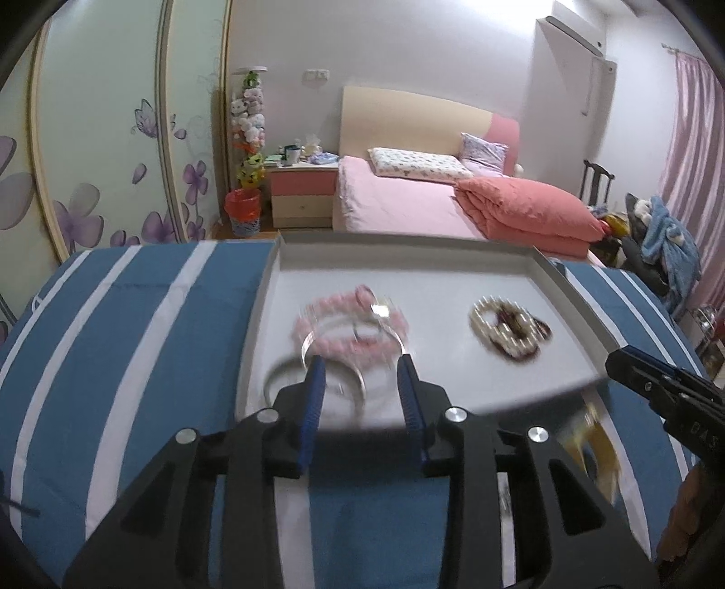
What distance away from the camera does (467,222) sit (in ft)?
3.985

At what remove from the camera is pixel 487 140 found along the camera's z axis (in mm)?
1818

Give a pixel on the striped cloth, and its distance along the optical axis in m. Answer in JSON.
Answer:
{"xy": [136, 340], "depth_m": 0.187}

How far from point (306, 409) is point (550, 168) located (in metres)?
2.973

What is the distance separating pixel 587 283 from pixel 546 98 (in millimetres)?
2521

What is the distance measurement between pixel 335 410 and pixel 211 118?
201.7cm

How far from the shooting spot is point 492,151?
1.794 m

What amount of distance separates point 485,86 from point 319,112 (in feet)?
4.400

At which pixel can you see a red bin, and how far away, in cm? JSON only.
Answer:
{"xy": [244, 210], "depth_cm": 164.7}

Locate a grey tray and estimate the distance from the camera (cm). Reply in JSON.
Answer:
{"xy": [571, 290], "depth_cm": 25.8}

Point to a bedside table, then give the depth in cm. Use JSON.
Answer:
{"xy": [301, 195], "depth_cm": 175.7}

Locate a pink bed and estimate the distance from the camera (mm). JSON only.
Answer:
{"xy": [430, 204], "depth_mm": 1329}

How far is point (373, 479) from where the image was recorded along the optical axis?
13.6 cm

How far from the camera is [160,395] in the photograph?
154 mm

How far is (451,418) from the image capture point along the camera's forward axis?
0.073 metres

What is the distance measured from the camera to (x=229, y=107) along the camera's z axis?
1453 millimetres

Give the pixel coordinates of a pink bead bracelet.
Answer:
(349,324)

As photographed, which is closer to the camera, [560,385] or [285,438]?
[285,438]

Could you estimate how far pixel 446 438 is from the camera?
0.230 feet

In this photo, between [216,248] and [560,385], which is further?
[216,248]

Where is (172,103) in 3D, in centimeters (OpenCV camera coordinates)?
(-95.2, -97.0, 89.5)

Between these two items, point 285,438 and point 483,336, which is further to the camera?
point 483,336

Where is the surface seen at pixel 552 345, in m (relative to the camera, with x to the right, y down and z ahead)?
(0.189, 0.049, 0.228)
